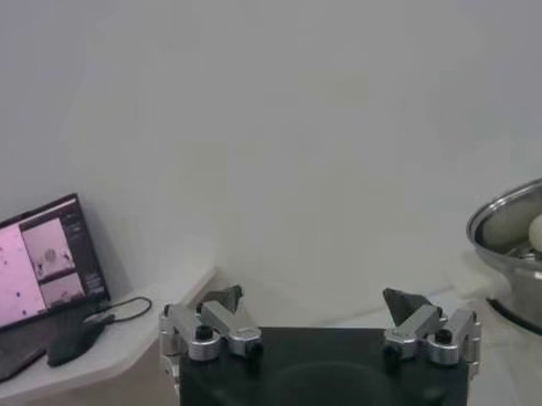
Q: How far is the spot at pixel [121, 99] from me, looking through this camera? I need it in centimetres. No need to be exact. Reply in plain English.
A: The spot at pixel [121, 99] sits about 80cm away.
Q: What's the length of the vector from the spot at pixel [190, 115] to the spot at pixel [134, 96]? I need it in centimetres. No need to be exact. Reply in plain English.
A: roughly 13cm
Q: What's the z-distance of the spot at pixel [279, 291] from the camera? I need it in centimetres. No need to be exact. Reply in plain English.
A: The depth is 79cm.
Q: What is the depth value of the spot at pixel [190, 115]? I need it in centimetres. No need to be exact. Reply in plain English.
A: The spot at pixel [190, 115] sits about 77cm away.
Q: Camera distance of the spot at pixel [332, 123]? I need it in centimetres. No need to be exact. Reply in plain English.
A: Looks like 70cm.
